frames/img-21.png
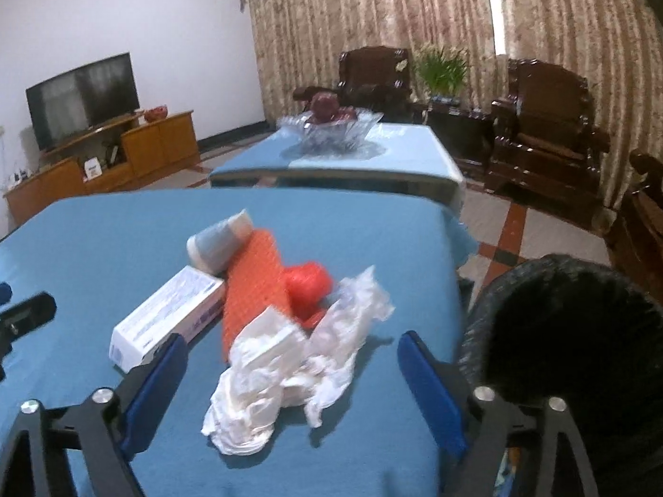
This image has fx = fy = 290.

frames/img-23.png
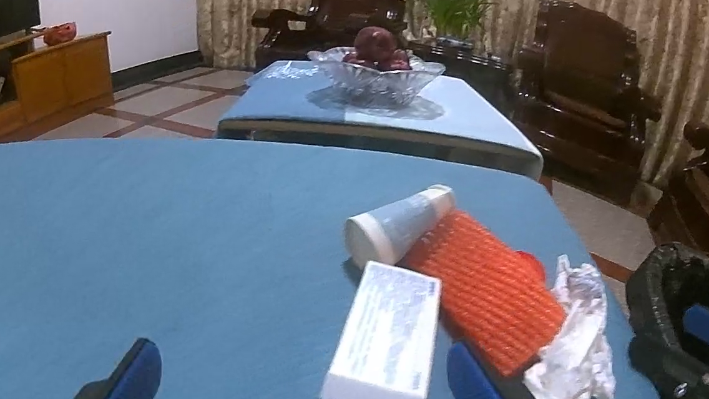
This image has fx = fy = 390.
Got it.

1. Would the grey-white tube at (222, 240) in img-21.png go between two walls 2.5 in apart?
Yes.
